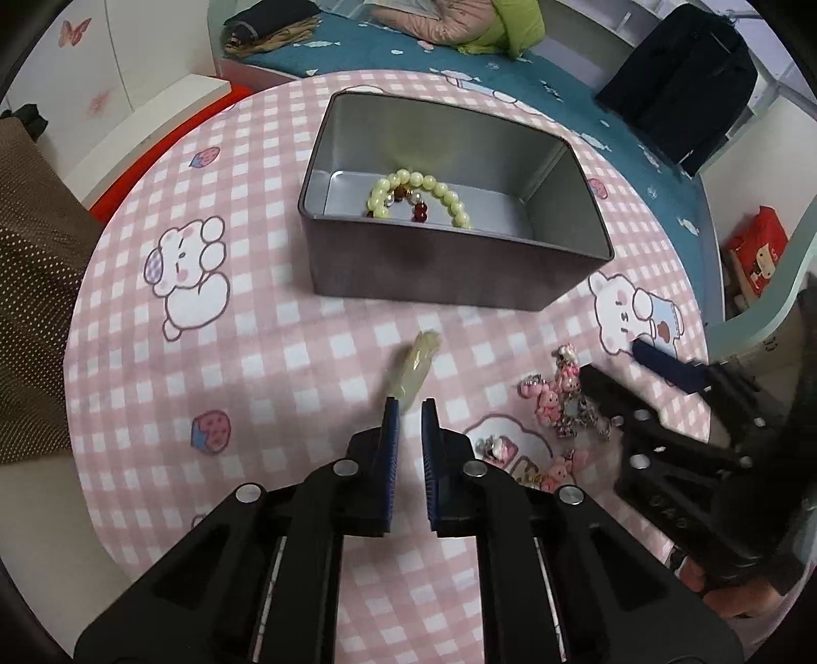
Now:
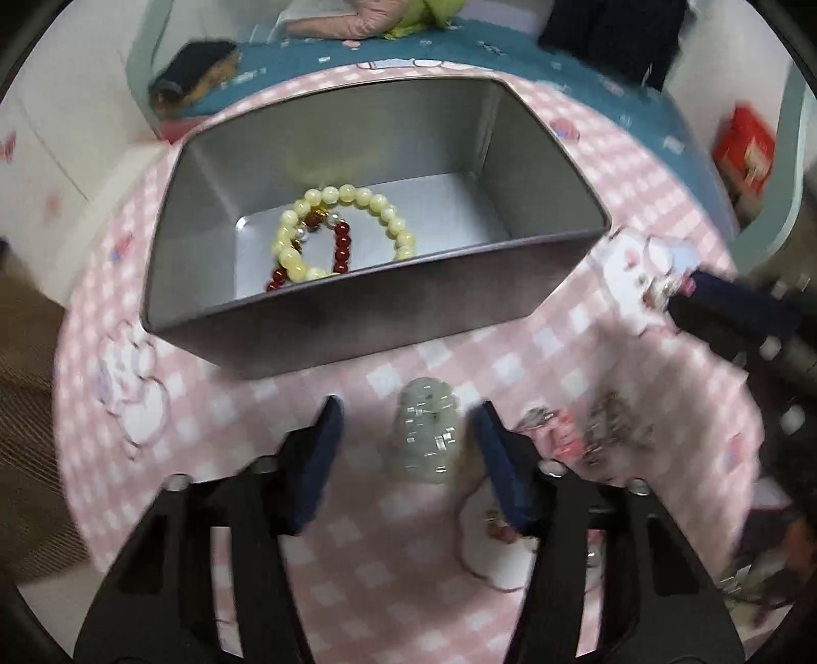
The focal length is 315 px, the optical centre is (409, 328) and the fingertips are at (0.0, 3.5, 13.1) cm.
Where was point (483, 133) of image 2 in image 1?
[540, 174]
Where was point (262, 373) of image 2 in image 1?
[333, 291]
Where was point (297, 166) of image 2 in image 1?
[395, 148]
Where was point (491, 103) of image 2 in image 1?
[554, 156]
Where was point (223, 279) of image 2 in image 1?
[321, 211]
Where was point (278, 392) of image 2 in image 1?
[343, 311]
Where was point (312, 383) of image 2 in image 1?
[373, 311]
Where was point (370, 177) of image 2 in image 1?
[447, 176]
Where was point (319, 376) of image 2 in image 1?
[381, 307]
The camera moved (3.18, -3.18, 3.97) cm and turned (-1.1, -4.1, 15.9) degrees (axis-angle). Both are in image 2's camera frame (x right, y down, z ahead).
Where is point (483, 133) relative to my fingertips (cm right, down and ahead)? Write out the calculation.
In image 1: (540, 174)
Lens distortion: too large to triangulate
Depth ≈ 13.6 cm
Right of the camera ≈ 3.8 cm
Down from the camera ≈ -10.0 cm
Offset = (right, down, depth) - fingertips = (3.8, -10.0, 13.6) - (0.0, 3.5, 13.1) = (3.8, -13.5, 0.5) cm
Is that point where the fingertips would close? no
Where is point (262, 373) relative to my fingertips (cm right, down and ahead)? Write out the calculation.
In image 1: (333, 291)
Lens distortion: too large to triangulate
Depth ≈ 12.0 cm
Right of the camera ≈ -6.1 cm
Down from the camera ≈ 1.9 cm
Offset = (right, down, depth) - fingertips = (-6.1, 1.9, 12.0) - (0.0, 3.5, 13.1) = (-6.1, -1.6, -1.1) cm
Is that point where the fingertips would close? no
